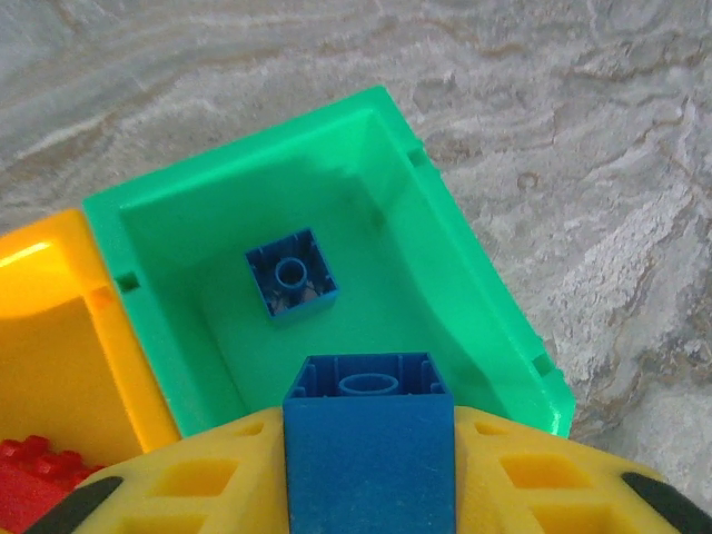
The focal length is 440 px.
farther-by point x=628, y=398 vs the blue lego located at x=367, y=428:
15.8 cm
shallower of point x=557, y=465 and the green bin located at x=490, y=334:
Point x=557, y=465
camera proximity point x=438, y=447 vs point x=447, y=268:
Point x=438, y=447
